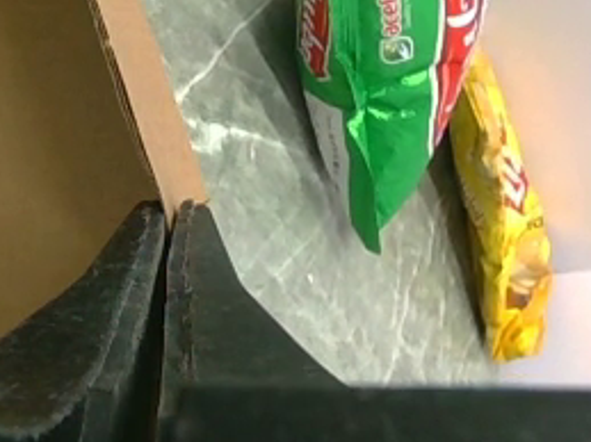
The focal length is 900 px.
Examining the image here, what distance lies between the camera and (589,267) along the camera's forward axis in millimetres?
799

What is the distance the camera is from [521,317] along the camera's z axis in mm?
683

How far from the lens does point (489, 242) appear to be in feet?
2.04

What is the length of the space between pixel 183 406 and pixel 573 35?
0.66m

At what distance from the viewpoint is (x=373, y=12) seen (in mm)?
389

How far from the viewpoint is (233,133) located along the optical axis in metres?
0.41

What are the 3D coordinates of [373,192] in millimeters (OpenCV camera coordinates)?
(38, -15, 458)

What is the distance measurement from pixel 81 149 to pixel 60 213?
0.046ft

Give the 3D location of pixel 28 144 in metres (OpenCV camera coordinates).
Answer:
(-0.048, -0.014, 0.156)

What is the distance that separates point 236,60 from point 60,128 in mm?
279

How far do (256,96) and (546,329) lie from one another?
1.386 ft

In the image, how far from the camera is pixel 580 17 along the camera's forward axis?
25.03 inches

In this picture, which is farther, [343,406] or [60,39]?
[60,39]

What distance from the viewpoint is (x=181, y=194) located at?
14.2 cm

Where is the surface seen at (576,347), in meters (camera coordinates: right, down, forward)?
(0.217, 0.096, 0.744)

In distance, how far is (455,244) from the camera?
65.6cm

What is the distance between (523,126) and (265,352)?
2.173ft

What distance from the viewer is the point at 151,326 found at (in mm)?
100

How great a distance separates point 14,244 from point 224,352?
9.3 cm
